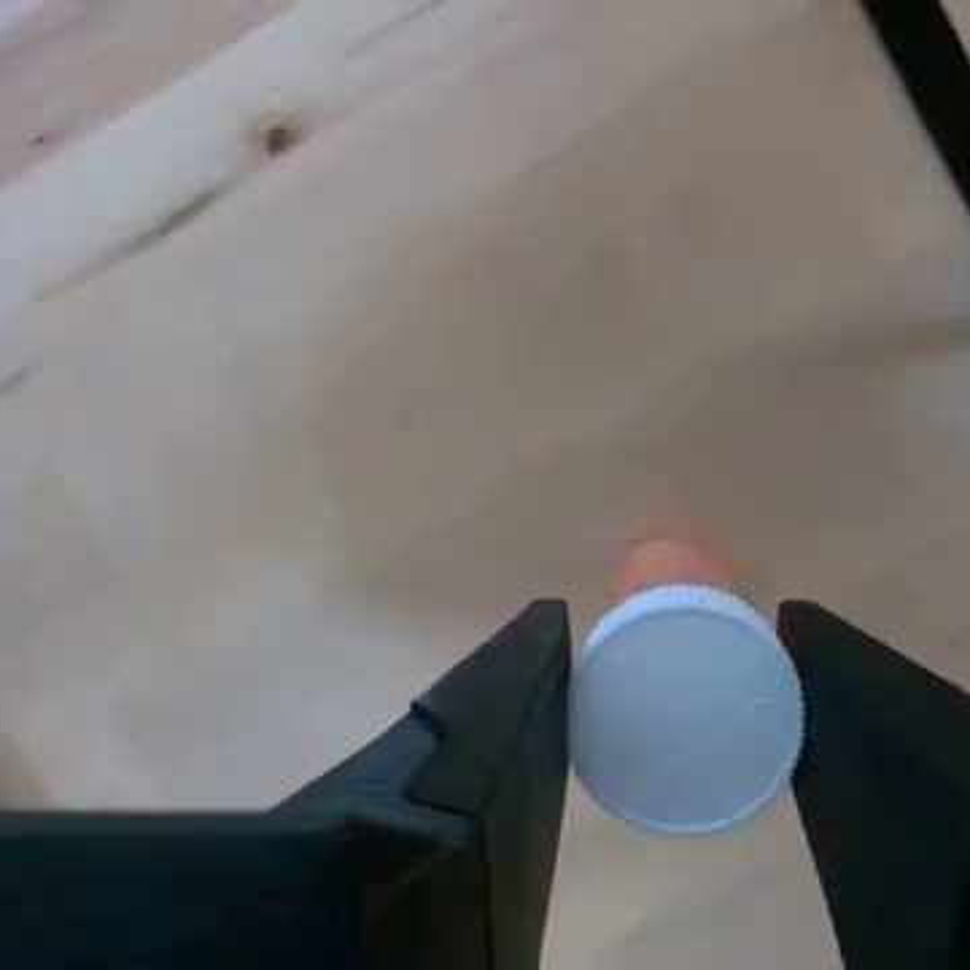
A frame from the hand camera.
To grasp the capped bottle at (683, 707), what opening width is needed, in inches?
Approx. 1.0 in.
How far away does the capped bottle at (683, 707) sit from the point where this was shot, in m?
Approx. 0.092 m.
